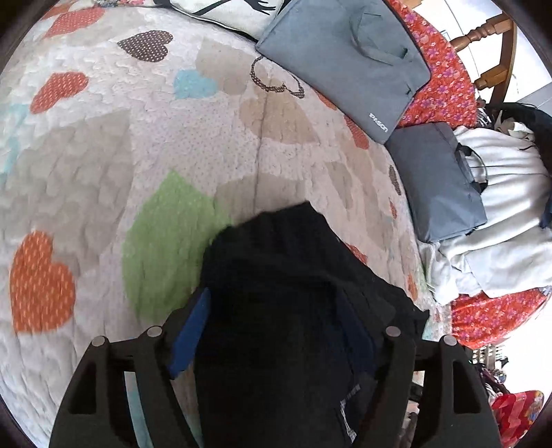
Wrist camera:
Checking: how far is the surface at (255,106) from my camera right now in millimeters? Answer in JSON.
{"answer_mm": 211}
Quick one: depth of the heart-patterned quilt seen at (104,145) in millimeters? Answer in JSON.
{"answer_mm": 107}
Depth reading at the surface at (291,190) in millimeters? Answer in JSON.
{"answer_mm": 196}
